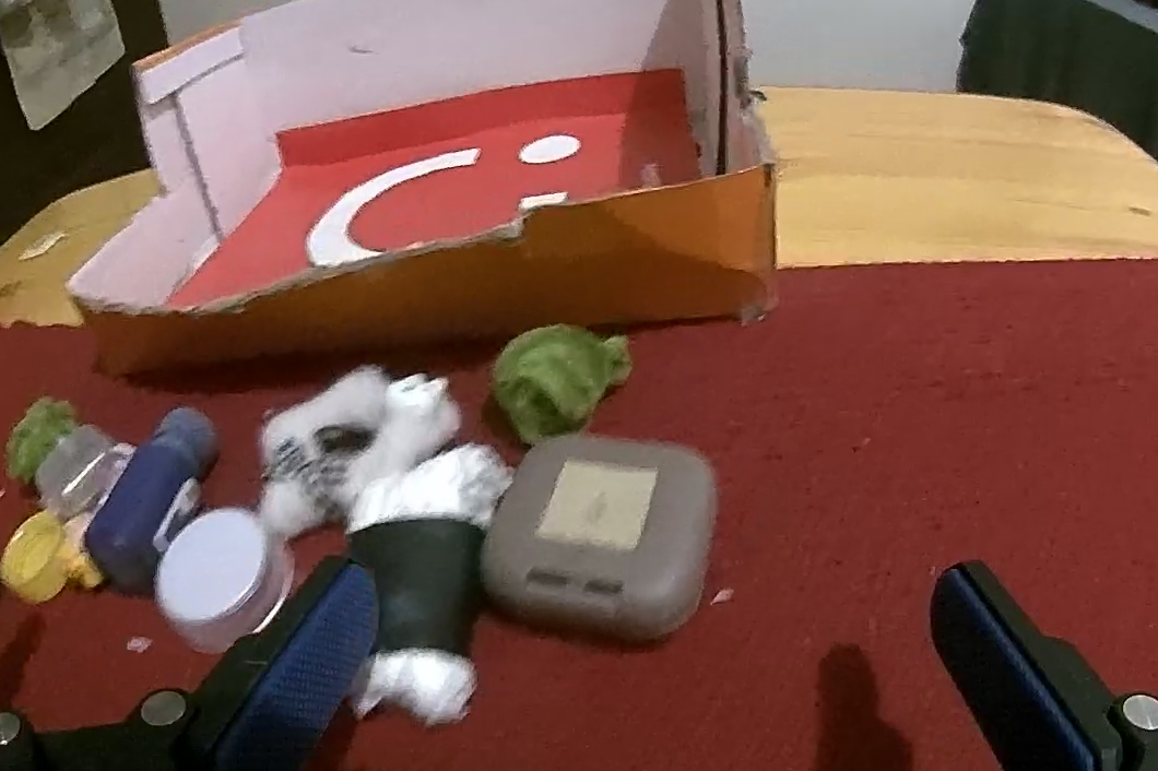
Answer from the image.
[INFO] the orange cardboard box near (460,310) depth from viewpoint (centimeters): 20.3
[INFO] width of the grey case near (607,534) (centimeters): 4.6
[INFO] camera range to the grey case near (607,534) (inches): 5.4
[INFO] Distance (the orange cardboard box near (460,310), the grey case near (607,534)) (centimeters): 9.7
